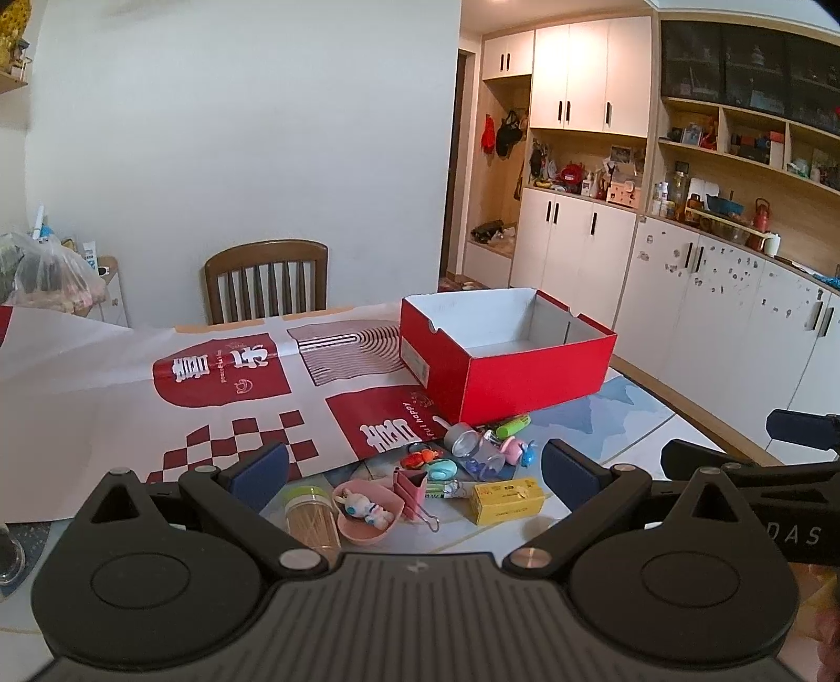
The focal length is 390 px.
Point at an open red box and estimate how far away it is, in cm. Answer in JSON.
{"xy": [531, 375], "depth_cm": 50.8}
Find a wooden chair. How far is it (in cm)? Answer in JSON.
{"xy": [266, 281], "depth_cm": 135.8}
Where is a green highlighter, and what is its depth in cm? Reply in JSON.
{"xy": [513, 425], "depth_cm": 47.6}
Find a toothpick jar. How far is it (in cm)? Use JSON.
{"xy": [311, 517], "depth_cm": 32.2}
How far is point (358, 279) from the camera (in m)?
1.55
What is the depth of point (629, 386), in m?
0.64
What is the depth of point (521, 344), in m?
0.75
